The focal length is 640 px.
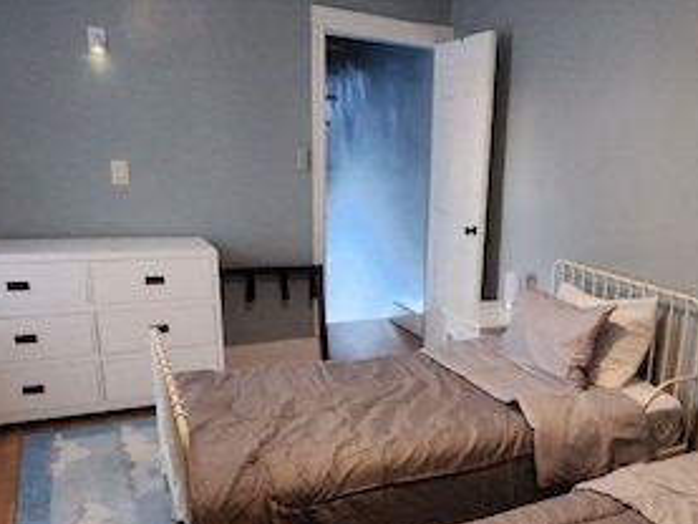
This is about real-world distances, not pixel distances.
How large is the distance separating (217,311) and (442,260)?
1431 millimetres

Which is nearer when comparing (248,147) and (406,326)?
(248,147)

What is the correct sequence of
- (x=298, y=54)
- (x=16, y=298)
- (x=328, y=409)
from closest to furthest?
(x=328, y=409) < (x=16, y=298) < (x=298, y=54)

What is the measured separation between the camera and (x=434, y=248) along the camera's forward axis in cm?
435

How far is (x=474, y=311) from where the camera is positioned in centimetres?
353

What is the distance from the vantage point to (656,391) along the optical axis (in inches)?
92.3

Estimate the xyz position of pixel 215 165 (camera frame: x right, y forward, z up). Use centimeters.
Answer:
(-69, 406, 53)

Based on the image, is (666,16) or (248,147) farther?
(248,147)

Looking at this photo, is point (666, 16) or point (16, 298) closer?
point (666, 16)

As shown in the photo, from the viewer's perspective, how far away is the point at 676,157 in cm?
253

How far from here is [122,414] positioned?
3.71 meters

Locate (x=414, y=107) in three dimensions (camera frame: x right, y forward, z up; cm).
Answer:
(61, 548, 125)

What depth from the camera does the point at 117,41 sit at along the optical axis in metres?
3.83

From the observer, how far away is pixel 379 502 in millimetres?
1966

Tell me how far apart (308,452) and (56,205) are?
244 centimetres

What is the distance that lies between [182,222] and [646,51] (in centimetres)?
267

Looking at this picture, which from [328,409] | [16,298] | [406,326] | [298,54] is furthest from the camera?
[406,326]

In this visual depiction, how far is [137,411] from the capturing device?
373cm

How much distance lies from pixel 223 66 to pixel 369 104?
2353 millimetres

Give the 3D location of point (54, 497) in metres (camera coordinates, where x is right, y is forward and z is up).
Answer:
(-1.15, 2.86, -0.98)

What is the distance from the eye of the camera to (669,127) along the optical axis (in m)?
2.57

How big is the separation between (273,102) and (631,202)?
7.28 ft

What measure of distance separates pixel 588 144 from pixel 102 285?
2492 millimetres
